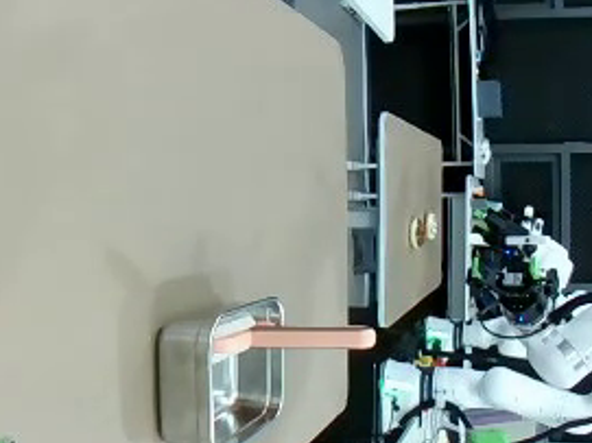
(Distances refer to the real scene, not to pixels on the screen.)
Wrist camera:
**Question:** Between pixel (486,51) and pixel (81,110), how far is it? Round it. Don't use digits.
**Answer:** Four hundred forty-seven centimetres.

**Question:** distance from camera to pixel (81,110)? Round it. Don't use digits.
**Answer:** Fifty-five centimetres.

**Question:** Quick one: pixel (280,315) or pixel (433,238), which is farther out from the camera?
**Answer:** Pixel (433,238).

